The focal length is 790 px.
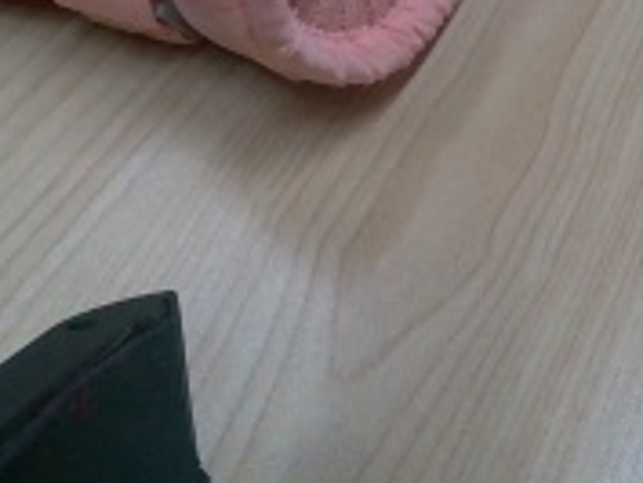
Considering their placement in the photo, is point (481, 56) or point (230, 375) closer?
point (230, 375)

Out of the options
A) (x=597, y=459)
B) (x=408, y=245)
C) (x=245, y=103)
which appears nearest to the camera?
(x=597, y=459)

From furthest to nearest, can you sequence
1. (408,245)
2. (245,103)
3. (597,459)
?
(245,103) > (408,245) > (597,459)

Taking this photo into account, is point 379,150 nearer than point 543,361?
No

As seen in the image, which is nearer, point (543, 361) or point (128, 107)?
point (543, 361)

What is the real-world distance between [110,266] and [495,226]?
6.4 cm

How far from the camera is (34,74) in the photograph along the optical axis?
0.561 ft

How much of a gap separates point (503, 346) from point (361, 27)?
63mm

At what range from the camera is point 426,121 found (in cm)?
15.4

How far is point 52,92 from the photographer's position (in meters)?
0.167

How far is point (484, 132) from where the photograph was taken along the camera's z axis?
0.494 feet

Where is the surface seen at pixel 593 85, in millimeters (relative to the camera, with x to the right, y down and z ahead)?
(55, -32, 156)

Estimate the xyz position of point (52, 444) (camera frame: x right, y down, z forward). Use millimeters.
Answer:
(-22, 17, 70)

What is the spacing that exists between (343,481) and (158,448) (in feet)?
0.113

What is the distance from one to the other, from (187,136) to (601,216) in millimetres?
78

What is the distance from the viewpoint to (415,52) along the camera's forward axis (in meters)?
0.155

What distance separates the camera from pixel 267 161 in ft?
0.495

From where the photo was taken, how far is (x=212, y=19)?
0.455 feet

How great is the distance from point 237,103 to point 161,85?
0.016 m

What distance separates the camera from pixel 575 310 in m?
0.124

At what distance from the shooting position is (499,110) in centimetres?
15.4

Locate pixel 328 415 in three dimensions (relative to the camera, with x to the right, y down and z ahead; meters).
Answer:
(0.001, 0.026, 0.118)
